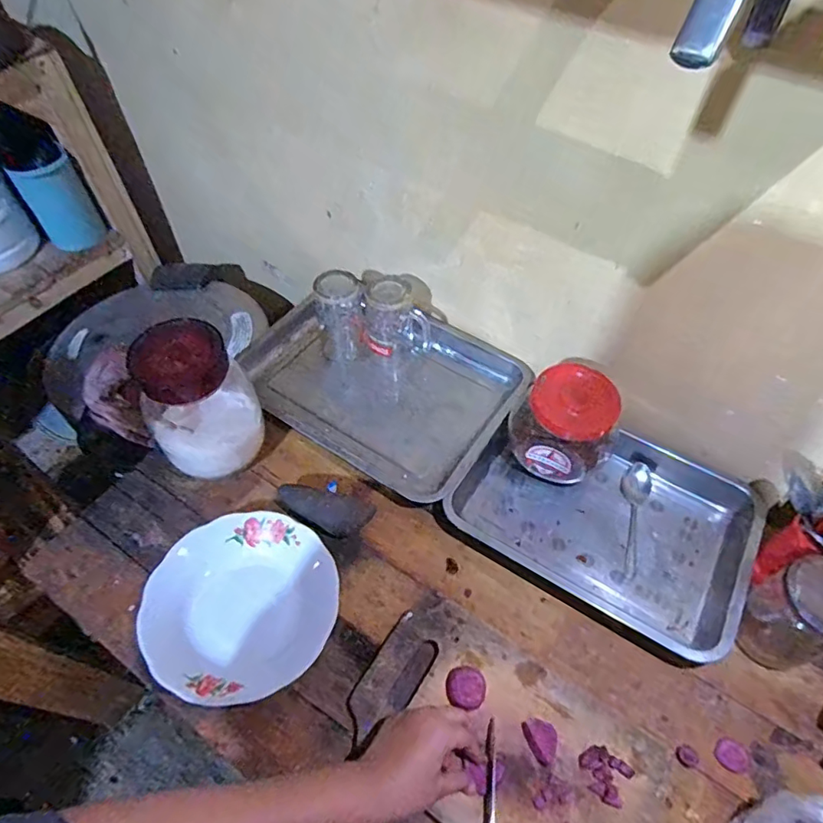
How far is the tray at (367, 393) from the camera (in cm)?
77.6
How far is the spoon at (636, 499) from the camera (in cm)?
67.8
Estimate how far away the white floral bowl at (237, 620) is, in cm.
60.3
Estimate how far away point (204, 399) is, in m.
0.611
